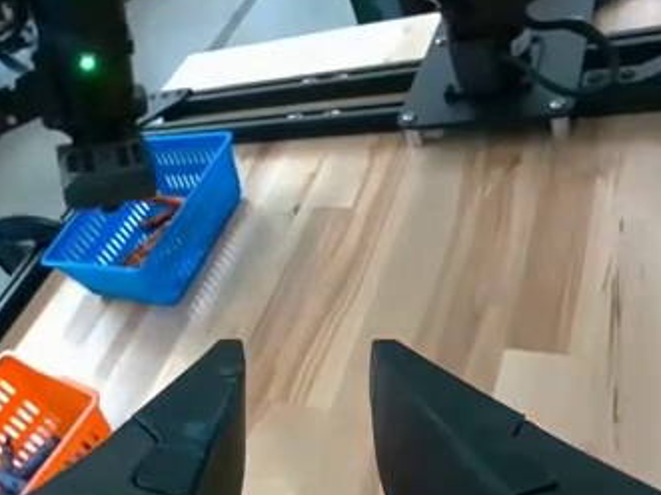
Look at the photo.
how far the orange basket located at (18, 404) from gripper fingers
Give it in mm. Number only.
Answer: 396
